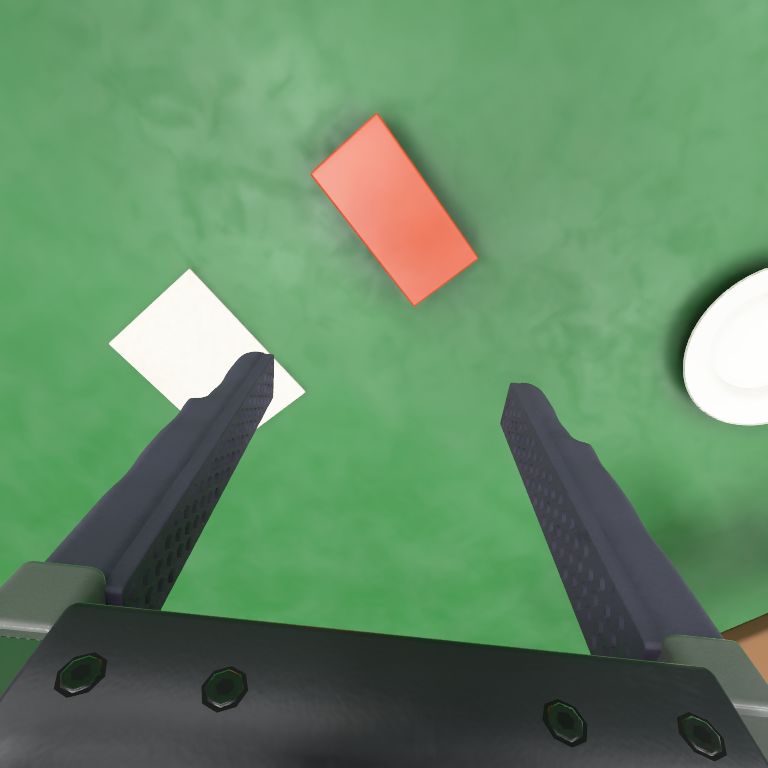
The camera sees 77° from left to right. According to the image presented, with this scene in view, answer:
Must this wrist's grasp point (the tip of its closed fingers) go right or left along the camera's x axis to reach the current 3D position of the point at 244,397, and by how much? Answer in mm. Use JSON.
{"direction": "left", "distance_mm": 41}

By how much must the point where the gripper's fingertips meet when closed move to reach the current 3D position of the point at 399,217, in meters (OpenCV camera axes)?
(0.007, -0.100, 0.115)

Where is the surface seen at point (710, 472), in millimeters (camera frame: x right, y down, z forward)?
(267, 72, 392)

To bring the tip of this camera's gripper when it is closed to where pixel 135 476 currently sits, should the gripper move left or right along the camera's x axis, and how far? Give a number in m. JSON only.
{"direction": "left", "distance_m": 0.052}

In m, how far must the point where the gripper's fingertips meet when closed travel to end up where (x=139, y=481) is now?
0.09

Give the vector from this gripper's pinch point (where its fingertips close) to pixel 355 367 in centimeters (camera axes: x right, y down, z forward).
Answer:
(-2.4, -1.4, 19.3)

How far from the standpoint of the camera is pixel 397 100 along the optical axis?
28.8 cm

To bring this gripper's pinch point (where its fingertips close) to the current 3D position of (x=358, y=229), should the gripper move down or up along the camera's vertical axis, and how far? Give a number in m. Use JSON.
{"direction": "up", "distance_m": 0.094}

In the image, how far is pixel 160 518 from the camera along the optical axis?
8.7cm

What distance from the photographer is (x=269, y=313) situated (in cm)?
34.5

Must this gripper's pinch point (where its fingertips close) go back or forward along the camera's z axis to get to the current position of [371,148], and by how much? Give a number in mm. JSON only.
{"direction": "forward", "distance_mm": 100}

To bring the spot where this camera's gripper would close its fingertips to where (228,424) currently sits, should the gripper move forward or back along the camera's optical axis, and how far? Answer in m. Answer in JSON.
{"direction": "back", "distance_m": 0.049}

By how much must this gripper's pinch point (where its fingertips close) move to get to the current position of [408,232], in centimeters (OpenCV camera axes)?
(1.3, -9.3, 11.9)

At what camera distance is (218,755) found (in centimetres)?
4.6

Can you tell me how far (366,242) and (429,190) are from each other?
4.7cm

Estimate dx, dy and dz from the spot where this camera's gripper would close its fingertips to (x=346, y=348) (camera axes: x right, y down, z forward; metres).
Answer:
(-0.030, -0.028, 0.187)

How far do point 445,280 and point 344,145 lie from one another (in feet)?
0.32

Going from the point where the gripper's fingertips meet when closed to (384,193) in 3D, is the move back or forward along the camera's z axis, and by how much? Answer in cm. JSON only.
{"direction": "forward", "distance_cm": 11.0}

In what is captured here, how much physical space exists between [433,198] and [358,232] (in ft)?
0.16

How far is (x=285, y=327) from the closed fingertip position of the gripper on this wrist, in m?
0.20
